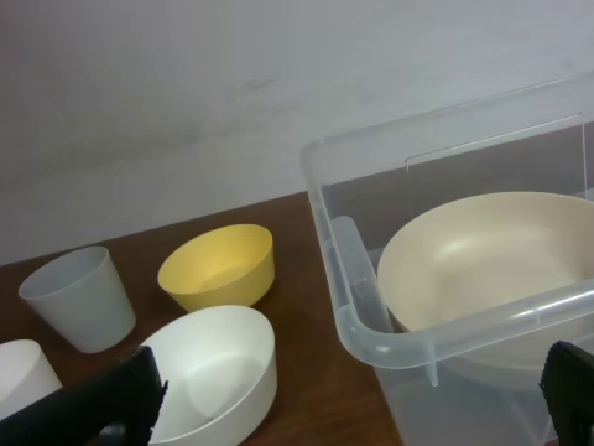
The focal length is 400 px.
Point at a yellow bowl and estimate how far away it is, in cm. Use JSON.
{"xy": [219, 270], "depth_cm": 44.6}
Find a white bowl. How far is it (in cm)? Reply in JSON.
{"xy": [213, 347], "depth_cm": 33.9}
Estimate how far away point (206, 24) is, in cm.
51.8
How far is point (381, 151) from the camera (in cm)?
38.9
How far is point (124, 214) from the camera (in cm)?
62.7
